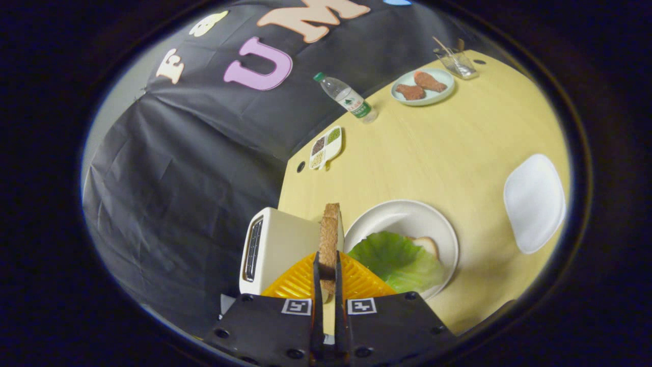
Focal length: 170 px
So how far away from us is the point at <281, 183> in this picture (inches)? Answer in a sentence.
The point at <281, 183> is at a depth of 37.5 in.
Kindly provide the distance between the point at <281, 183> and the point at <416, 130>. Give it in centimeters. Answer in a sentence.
Measured point to point, the point at <281, 183> and the point at <416, 130> are 80.1 cm apart.
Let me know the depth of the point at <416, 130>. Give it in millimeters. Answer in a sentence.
Looking through the camera, the point at <416, 130> is about 328 mm away.
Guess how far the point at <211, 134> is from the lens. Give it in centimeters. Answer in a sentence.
Measured from the camera, the point at <211, 134> is 70.8 cm away.
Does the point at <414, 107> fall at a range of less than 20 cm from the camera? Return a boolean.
false
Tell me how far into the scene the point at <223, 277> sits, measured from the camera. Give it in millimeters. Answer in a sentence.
The camera is separated from the point at <223, 277> by 640 mm.
